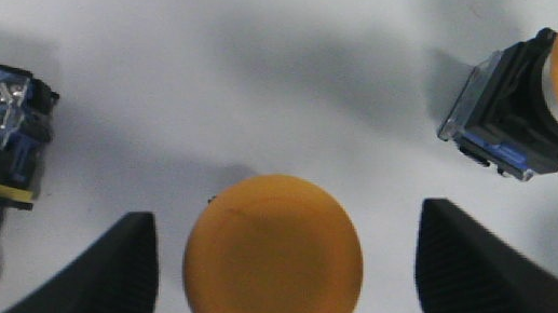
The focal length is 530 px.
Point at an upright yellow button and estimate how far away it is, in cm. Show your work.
Position in the image: (272, 268)
Opposite edges: (184, 269), (363, 269)
Size in pixels = 363 - 184 = 179 px
Physical size ~ 4.0 cm
Distance = focal length * physical size / size in pixels = 530 * 4.0 / 179 = 11.8 cm
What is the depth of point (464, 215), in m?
0.106
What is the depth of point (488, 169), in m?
0.205
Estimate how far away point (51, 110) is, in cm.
18.9
